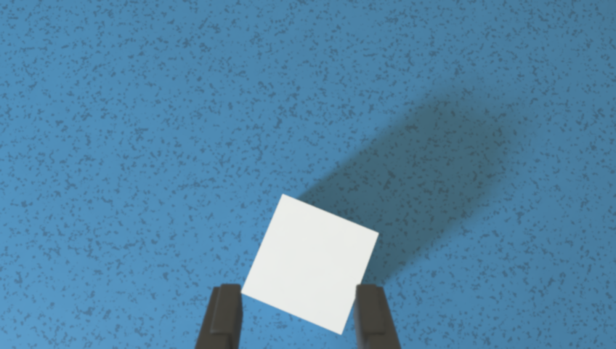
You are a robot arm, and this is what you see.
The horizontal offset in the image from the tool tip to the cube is 0.5 cm to the right.
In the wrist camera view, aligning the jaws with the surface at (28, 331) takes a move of 14.4 cm to the left and 9.0 cm down.
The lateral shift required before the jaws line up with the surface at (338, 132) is 2.3 cm to the right.
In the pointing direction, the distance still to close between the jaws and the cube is 5.7 cm.
